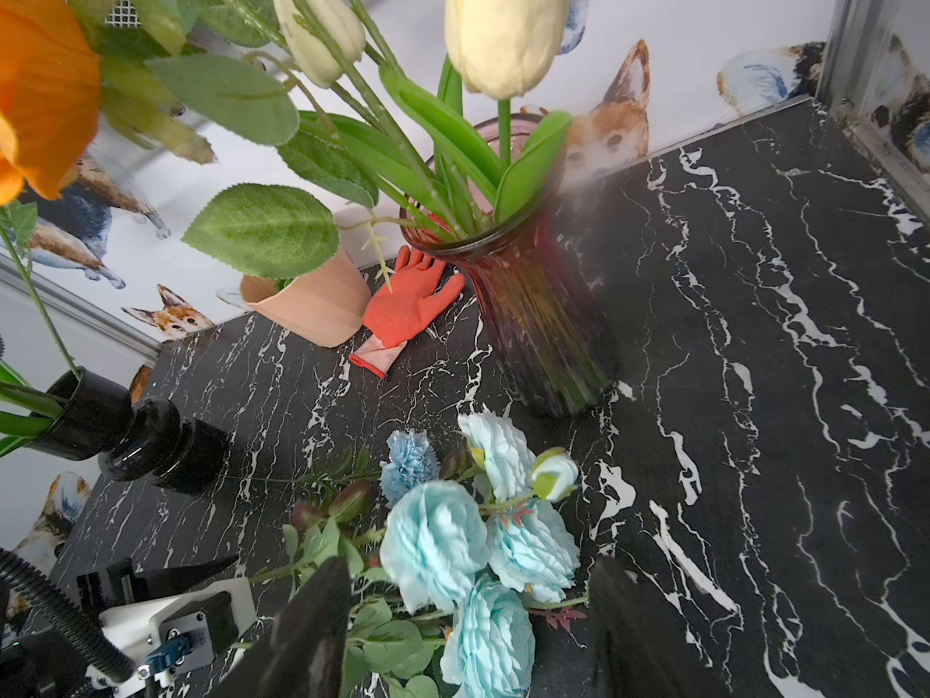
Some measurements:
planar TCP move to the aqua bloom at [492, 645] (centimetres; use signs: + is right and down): 1.2, 16.8
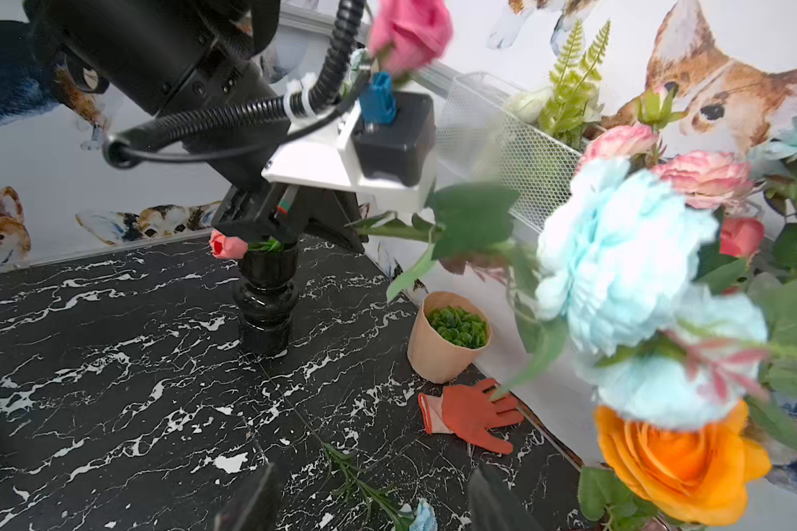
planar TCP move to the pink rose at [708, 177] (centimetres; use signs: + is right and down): 27.1, -4.1
